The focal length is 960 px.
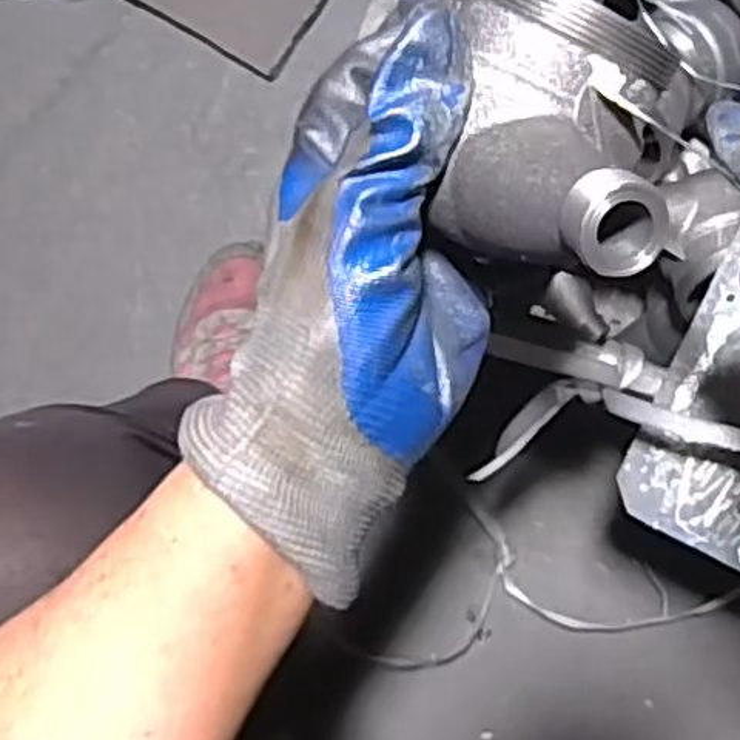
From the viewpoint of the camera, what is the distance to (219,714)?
28.8 cm

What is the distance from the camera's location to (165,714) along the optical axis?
0.278m

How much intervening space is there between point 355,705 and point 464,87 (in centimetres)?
58.7

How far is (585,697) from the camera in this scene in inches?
28.75

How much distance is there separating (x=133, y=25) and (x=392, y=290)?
2.033 feet

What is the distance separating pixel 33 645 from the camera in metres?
0.289

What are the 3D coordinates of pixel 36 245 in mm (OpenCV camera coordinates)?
(-252, -102, 796)

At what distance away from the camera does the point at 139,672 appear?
278 mm

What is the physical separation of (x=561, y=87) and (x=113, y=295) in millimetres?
603

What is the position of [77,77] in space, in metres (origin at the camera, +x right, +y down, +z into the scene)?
(-0.228, -0.237, 0.796)

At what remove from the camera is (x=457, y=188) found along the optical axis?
10.48 inches

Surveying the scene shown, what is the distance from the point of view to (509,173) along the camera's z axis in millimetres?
248

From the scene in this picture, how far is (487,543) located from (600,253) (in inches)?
21.31

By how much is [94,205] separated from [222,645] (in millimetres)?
584

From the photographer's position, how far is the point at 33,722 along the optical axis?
0.281m

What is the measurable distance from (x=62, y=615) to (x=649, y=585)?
53.4 cm

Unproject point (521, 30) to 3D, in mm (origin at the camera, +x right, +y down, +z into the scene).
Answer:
(42, -95, 254)

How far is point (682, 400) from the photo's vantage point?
0.466m
